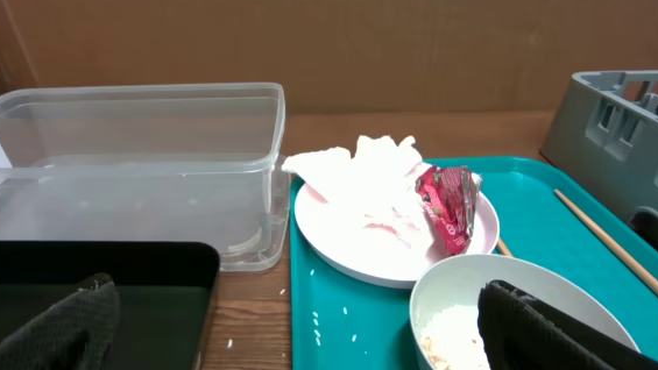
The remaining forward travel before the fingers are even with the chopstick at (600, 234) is 20.8 cm.
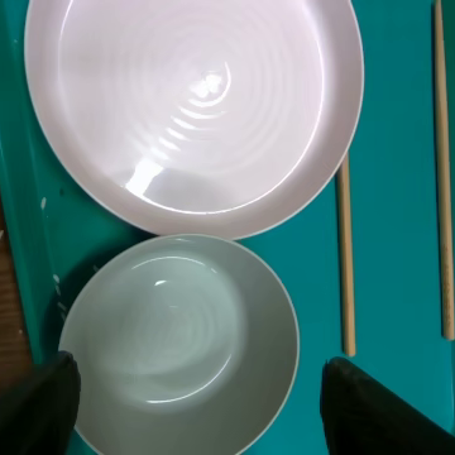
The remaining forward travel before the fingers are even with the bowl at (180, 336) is 12.1 cm.
